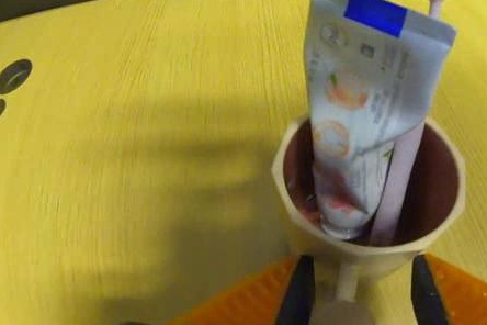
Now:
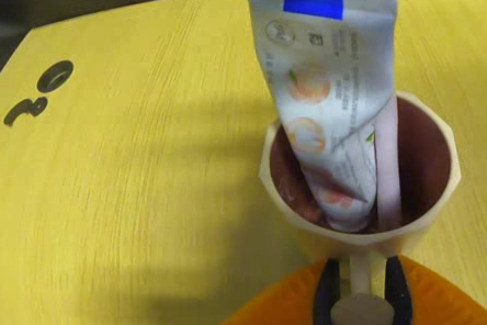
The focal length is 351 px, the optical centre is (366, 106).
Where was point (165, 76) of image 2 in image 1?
[132, 75]
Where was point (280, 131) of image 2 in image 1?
[304, 130]
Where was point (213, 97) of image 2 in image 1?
[186, 96]
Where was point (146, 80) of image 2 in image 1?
[112, 79]
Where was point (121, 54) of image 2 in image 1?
[84, 52]
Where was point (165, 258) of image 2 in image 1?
[150, 273]
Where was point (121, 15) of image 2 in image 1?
[83, 11]
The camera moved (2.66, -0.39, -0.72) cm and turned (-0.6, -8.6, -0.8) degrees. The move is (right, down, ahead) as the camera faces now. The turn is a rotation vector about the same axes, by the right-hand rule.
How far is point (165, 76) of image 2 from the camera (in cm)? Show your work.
Match in image 1: (132, 75)
Lens distortion: too large to triangulate
Depth: about 28.6 cm
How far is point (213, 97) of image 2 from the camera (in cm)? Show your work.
Match in image 1: (186, 96)
Lens distortion: too large to triangulate
Depth: about 27.3 cm
